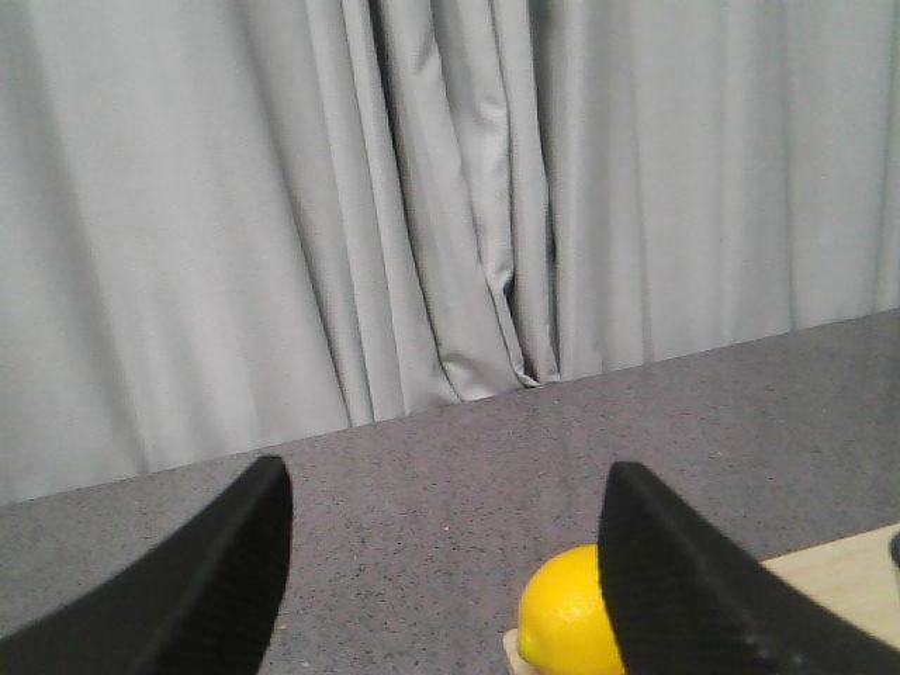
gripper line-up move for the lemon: right 6.1 cm, then down 20.6 cm
